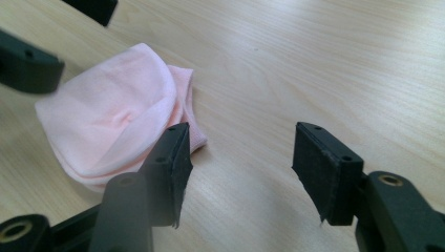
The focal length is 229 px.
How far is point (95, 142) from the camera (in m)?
0.12
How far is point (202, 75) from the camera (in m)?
0.19
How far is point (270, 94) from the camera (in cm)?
17.0
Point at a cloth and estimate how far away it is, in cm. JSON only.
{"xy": [115, 126], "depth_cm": 13.6}
